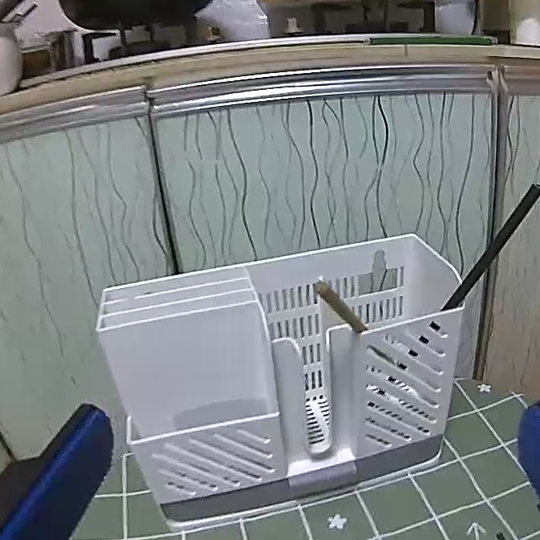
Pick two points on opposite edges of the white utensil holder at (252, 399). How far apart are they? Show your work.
Actual size ≈ 18.1 cm
Edges: (269, 259), (311, 491)
Apparent size = √((311 - 269)² + (491 - 259)²) = 236 px
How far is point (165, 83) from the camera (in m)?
0.568
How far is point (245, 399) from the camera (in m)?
0.324
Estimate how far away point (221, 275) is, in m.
0.346
